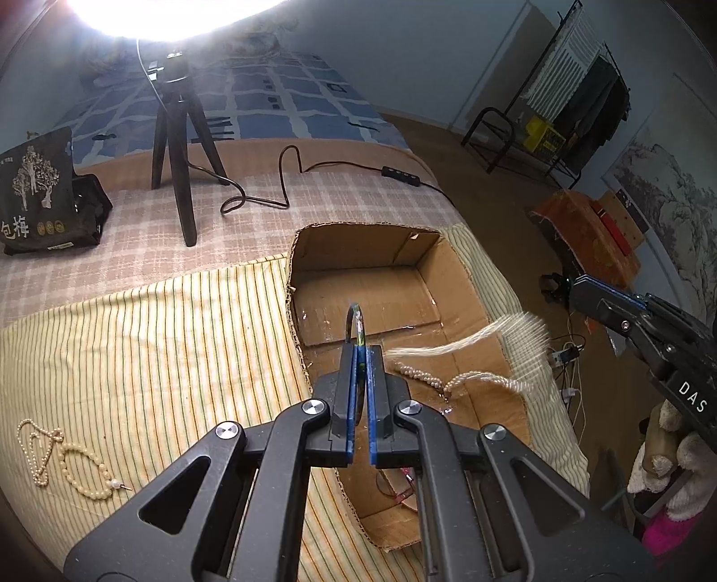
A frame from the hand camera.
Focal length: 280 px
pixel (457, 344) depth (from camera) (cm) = 26.8
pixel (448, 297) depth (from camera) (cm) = 28.8
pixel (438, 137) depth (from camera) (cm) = 161.3
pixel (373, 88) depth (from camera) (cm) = 139.6
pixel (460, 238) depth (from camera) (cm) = 39.4
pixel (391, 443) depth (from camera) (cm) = 6.7
